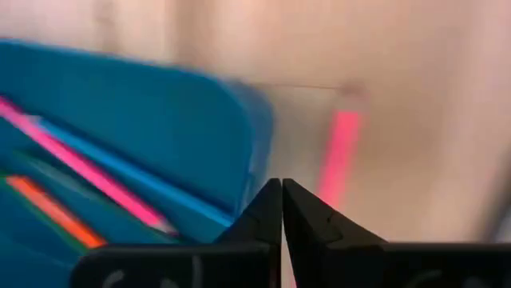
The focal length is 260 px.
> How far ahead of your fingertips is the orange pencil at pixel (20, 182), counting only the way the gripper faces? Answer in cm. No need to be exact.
9
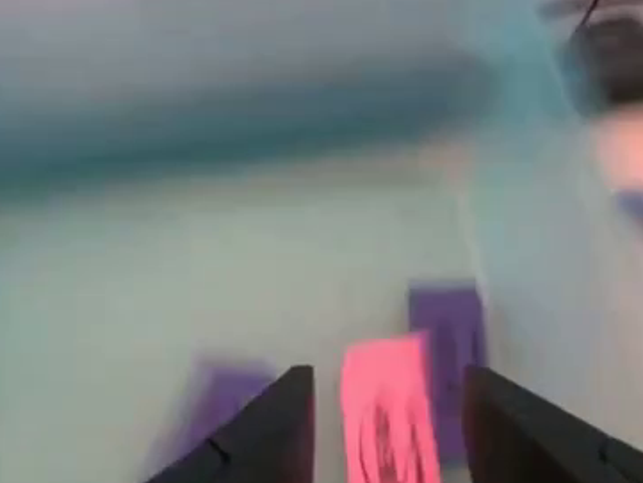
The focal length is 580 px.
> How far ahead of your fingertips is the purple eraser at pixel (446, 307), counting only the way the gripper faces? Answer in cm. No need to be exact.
5
